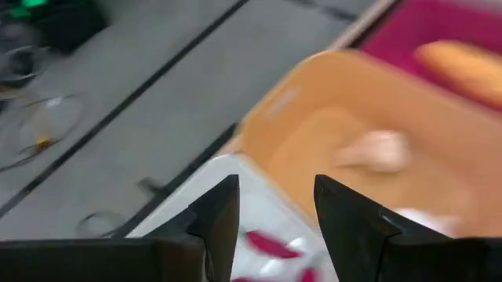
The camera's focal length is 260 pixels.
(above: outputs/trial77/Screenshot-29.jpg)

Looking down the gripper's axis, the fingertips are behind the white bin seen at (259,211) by 13 centimetres.
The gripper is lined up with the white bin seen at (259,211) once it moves 0 centimetres to the left and 10 centimetres down.
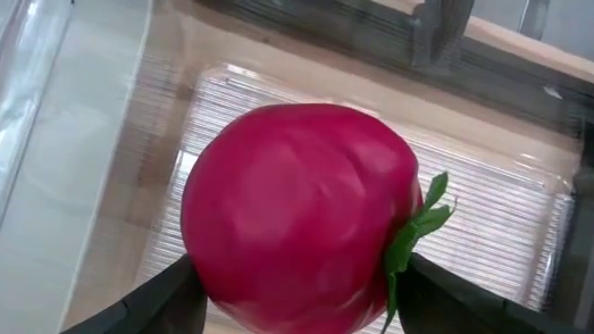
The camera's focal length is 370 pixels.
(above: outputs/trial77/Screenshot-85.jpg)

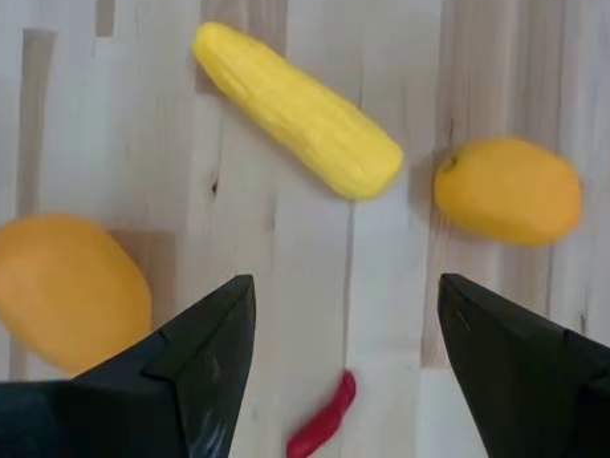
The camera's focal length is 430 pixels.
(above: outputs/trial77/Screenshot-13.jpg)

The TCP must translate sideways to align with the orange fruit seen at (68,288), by 11 centimetres to the left.
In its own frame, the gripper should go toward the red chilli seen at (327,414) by 0 centimetres to the left and 12 centimetres down.
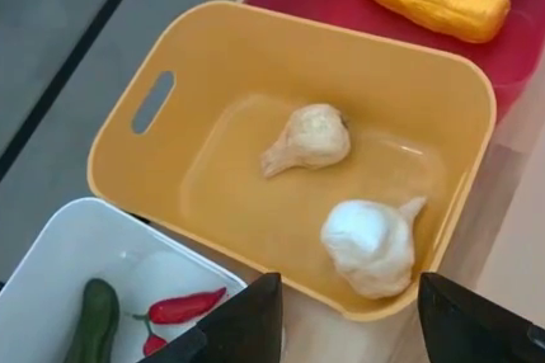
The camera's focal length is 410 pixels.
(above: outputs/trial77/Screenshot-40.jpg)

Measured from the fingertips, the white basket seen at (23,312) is 22 centimetres away.
